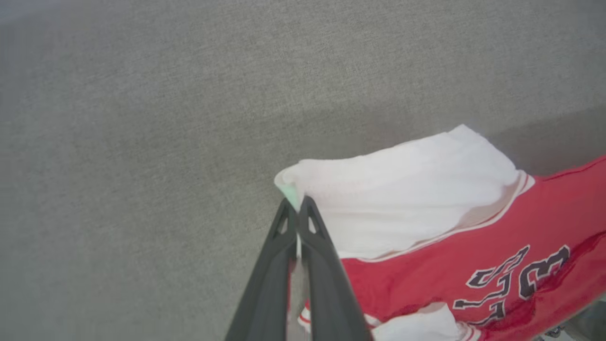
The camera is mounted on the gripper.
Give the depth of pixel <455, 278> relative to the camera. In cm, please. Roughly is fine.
21 centimeters

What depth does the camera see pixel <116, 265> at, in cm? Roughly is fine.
19 centimeters

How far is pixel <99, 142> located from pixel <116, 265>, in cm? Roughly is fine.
11 centimeters

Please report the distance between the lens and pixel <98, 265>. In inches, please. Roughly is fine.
8 inches

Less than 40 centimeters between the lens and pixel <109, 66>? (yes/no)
yes

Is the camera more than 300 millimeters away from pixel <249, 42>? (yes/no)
no

